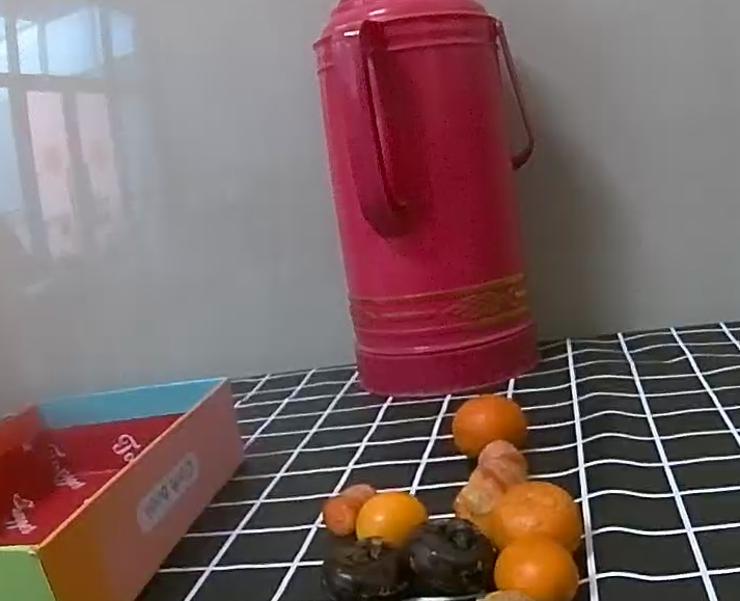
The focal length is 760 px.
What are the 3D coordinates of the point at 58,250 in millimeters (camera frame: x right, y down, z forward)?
(-333, -64, 782)

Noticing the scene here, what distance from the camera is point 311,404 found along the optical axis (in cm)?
60.3

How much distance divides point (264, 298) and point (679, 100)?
0.420m

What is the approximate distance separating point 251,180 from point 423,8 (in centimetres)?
25.9

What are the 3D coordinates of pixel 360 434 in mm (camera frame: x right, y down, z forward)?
(-7, 89, 516)

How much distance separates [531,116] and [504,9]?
0.103m

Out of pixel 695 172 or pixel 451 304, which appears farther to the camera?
pixel 695 172

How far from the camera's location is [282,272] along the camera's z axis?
73.2 centimetres

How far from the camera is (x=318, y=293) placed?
0.728 meters

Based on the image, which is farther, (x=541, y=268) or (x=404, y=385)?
(x=541, y=268)

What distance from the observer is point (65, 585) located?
0.286 metres

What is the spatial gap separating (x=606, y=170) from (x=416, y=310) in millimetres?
231

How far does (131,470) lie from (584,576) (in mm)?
214

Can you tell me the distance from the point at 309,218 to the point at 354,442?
0.281 m

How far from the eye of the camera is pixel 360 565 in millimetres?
293

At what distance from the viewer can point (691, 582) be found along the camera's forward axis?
0.264m

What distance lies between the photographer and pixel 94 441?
20.52 inches

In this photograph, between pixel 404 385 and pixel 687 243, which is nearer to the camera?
pixel 404 385

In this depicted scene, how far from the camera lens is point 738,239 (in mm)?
639

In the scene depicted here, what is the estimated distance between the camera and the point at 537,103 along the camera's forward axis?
26.09 inches

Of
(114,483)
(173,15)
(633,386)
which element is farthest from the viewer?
(173,15)

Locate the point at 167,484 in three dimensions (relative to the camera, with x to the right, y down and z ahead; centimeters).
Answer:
(-10.7, 9.0, 38.7)

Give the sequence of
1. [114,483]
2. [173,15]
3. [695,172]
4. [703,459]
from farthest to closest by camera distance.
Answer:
1. [173,15]
2. [695,172]
3. [703,459]
4. [114,483]
